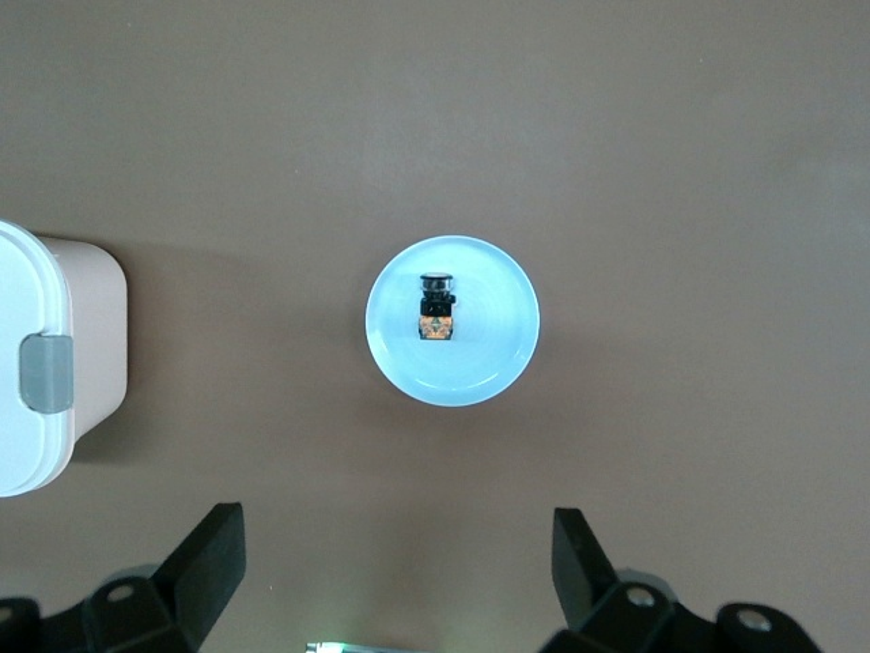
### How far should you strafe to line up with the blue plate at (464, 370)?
Right by 4.3 centimetres.

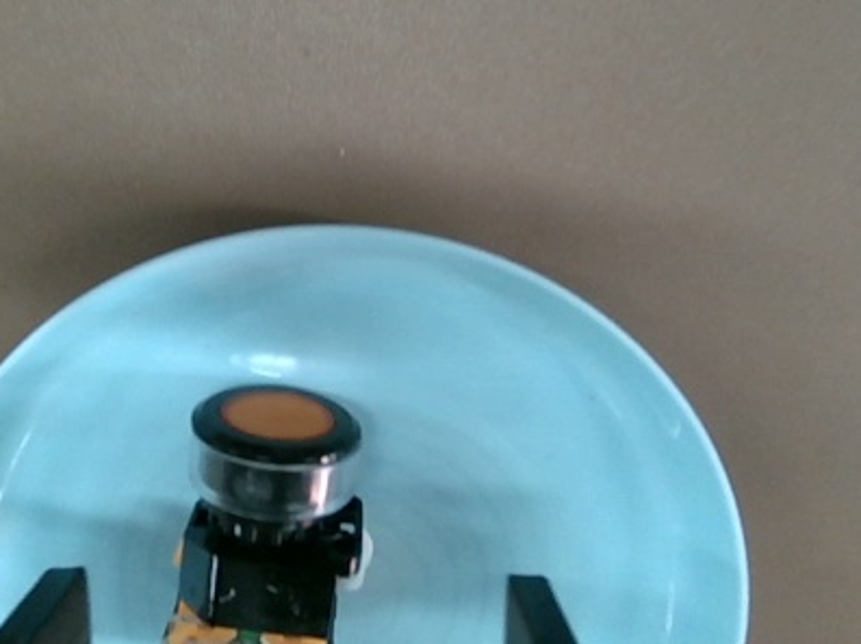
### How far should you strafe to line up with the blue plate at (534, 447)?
Right by 5.1 centimetres.

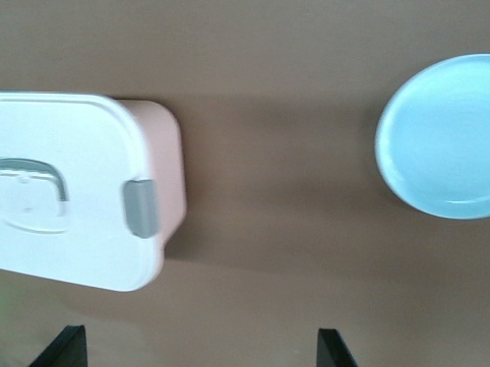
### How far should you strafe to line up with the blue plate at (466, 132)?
Right by 27.6 centimetres.

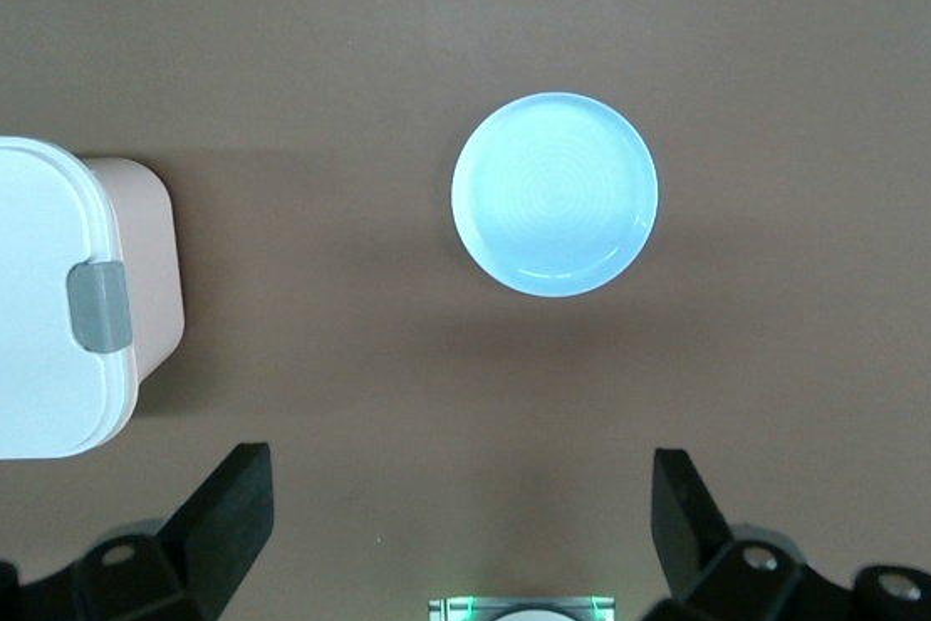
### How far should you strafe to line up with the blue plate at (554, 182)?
Right by 5.3 centimetres.

